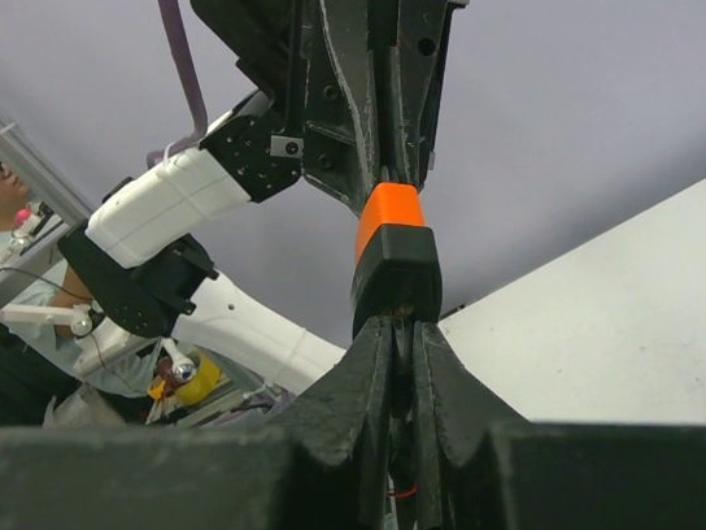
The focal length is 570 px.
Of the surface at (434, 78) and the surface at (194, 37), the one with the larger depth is the surface at (194, 37).
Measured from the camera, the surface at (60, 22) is 0.67m away.
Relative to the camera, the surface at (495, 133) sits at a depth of 0.75m.
